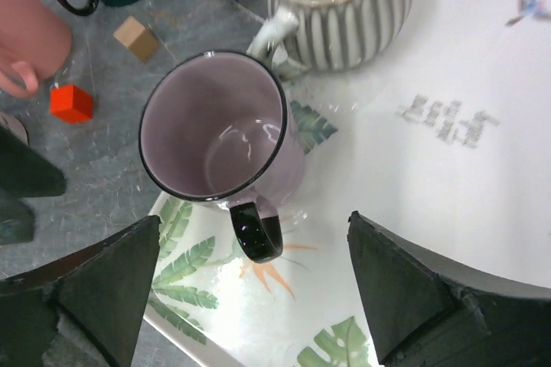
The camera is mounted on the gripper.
If this photo were cropped to just its left half, would most of the red block at x=73, y=102 survive the crop? -> yes
For someone standing behind the camera and looking the same way, is the red block at x=73, y=102 to their left or right? -> left
